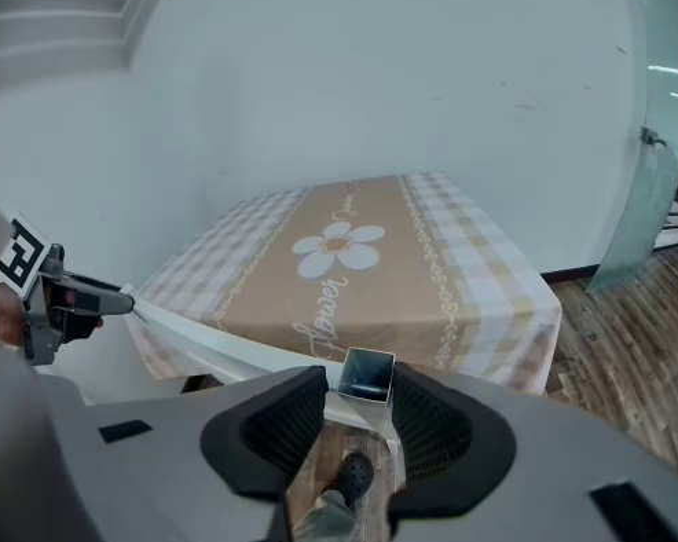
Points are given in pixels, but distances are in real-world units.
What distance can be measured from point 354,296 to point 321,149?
0.653 metres

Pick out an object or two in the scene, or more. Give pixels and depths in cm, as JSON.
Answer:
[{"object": "square open tube", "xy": [367, 376], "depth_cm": 11.2}]

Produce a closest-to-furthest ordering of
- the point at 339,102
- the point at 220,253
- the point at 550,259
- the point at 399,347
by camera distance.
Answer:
the point at 399,347 < the point at 220,253 < the point at 339,102 < the point at 550,259

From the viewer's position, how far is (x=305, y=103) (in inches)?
23.96

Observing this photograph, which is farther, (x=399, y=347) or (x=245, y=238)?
(x=245, y=238)

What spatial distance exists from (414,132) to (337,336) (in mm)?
724

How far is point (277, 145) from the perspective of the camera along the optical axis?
707 mm

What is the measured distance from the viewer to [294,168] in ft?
2.470

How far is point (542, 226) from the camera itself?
71.5 centimetres

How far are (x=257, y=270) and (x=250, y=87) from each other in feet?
2.381

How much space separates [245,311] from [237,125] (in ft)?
2.559

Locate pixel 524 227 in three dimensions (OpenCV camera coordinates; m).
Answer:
(0.858, -0.197, 0.738)

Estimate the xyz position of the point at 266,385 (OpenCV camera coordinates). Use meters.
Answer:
(-0.032, 0.050, 0.083)

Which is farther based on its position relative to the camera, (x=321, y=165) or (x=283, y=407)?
(x=321, y=165)

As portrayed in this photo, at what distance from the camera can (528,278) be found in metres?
0.210

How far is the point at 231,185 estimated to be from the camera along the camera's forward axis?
823mm

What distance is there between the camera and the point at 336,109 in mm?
609

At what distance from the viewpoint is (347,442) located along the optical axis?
0.691m
